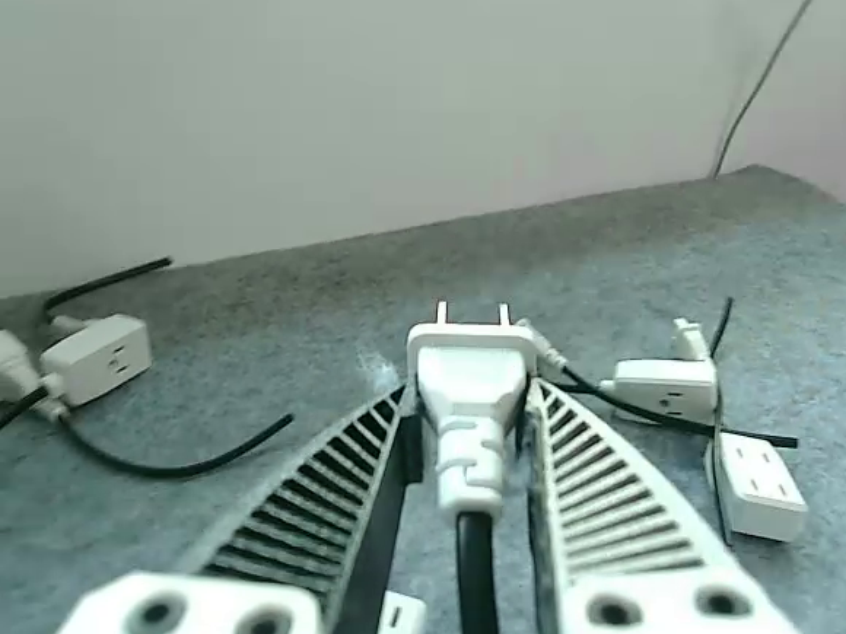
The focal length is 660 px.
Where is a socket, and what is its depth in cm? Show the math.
Position in the image: (759, 481)
Edge pixels: (720, 486), (796, 489)
Span in pixels = sqrt((796 - 720)**2 + (489 - 486)**2) = 76 px
Actual span ~ 3.1 cm
Distance from the camera = focal length * actual span / span in pixels = 660 * 3.1 / 76 = 26.9 cm
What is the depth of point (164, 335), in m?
0.39
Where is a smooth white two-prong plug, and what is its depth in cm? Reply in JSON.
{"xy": [464, 433], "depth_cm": 12.1}
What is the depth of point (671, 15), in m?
0.56
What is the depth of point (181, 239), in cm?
45.7
